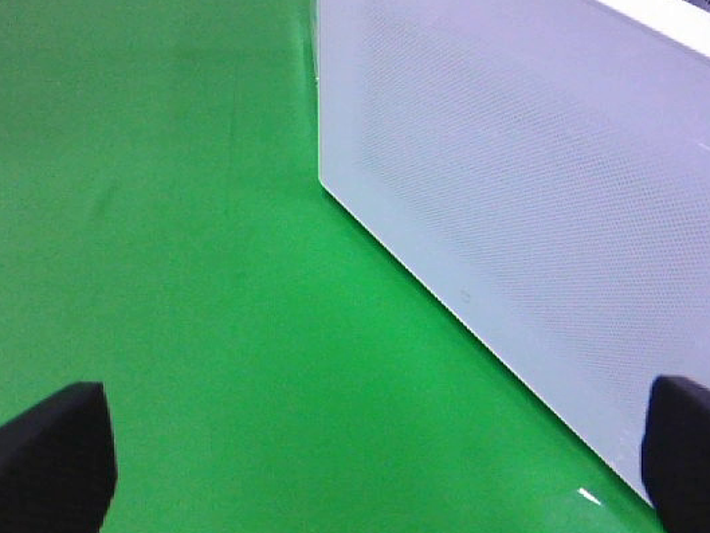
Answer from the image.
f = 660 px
pixel (159, 385)/the door at (559, 206) closer to camera: the door at (559, 206)
distance camera to pixel (152, 377): 43 centimetres
depth of pixel (399, 65): 37 centimetres
depth of pixel (591, 353): 35 centimetres
Distance (pixel (159, 385), the door at (559, 206)): 27 centimetres
